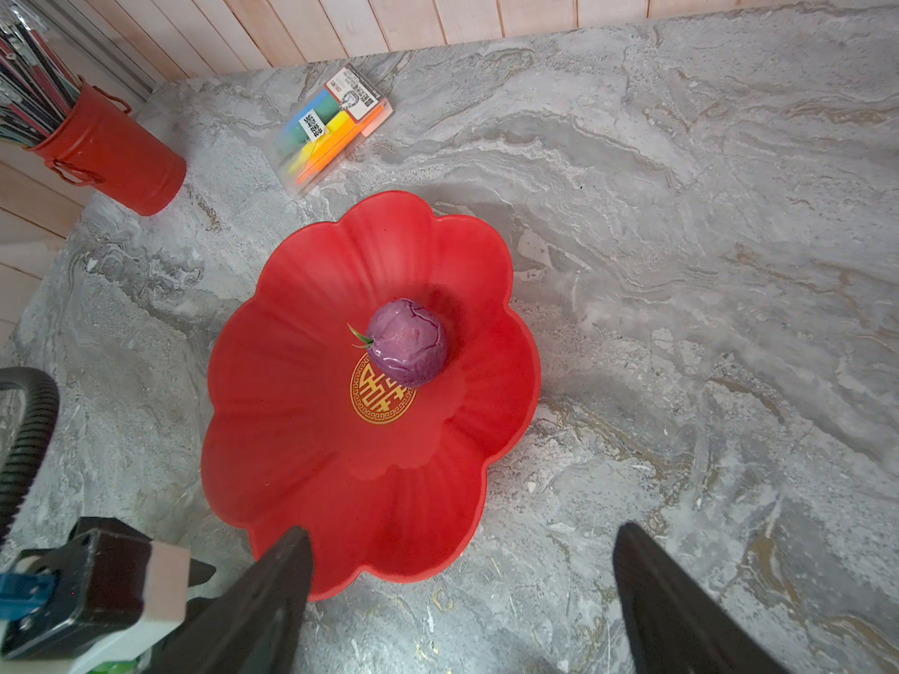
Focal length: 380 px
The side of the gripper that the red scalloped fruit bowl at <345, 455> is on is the left.
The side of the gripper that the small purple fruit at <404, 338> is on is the left.
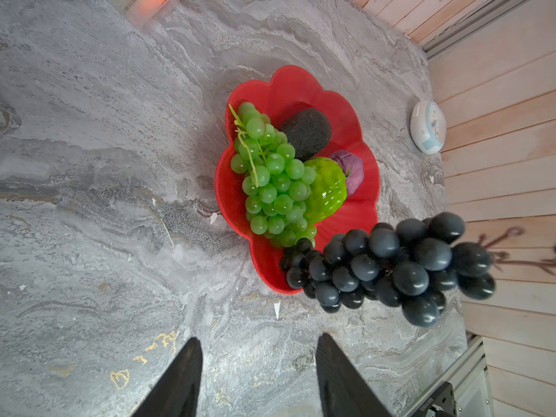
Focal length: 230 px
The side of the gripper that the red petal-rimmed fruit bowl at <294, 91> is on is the right.
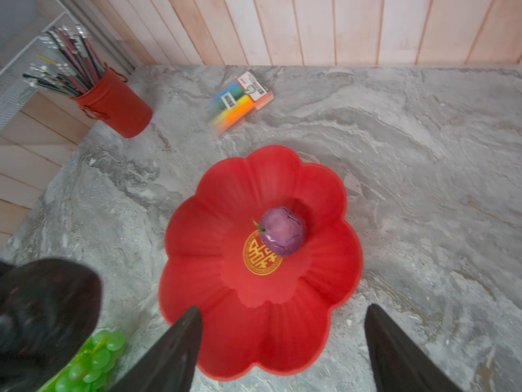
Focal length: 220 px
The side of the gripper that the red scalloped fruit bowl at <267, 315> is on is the left.
